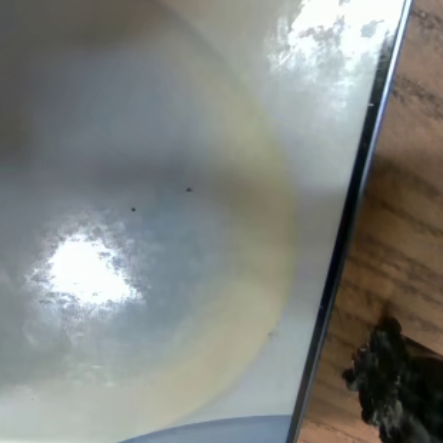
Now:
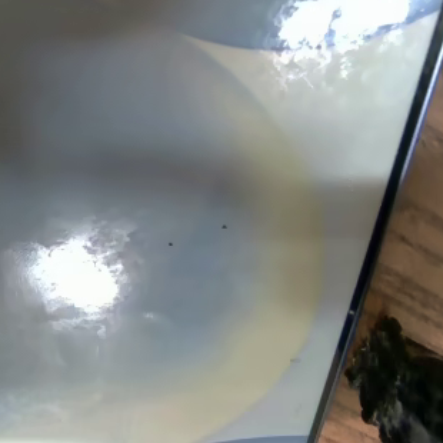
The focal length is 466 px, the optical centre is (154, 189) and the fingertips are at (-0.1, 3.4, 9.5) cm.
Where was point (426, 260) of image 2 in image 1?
[411, 228]
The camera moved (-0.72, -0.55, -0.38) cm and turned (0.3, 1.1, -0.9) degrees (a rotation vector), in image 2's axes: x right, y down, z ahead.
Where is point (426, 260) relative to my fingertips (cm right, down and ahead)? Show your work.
In image 1: (411, 228)
Lens distortion: small
Without the rotation = (411, 228) rotated by (-0.3, -1.1, 0.9) degrees = (399, 234)
Disparity in x = 399 − 426 = -27 px
Pixels from centre = 399 − 154 = 245 px
Depth = (focal length × move right − pixels from centre × move ahead) / disparity = (466 × (-0.72) − 245 × (-0.38)) / (-27) = (-335.52 − (-93.1)) / (-27) = -242.42 / (-27) = 9.0 cm
Right of the camera = (x − centre x) × depth / focal length = (426 − 154) × 9.0 / 466 = 5.3 cm
Down from the camera = (y − centre y) × depth / focal length = (260 − 189) × 9.0 / 466 = 1.4 cm
Offset = (right, down, depth) − fingertips = (5.3, 1.4, 9.0) − (-0.1, 3.4, 9.5) = (5.4, -2.0, -0.5) cm
Between the fingers? no
